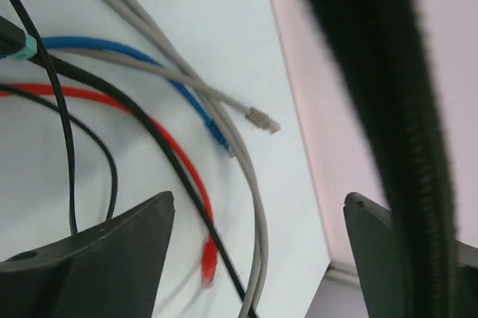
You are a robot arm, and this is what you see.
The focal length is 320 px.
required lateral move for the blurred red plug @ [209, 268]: left
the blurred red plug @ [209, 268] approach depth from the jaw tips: 2.5 cm
